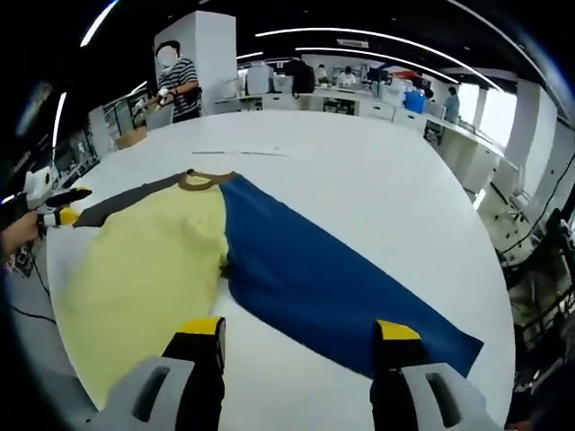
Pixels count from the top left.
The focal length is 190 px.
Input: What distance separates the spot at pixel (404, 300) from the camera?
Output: About 153 mm
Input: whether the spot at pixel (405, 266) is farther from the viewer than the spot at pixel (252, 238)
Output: Nope
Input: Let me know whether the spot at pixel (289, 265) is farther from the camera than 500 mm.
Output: Nope
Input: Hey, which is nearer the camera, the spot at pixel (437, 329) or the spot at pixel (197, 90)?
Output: The spot at pixel (437, 329)
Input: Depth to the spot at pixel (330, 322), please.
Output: About 145 mm
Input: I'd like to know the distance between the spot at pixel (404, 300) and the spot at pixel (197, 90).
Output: About 1840 mm
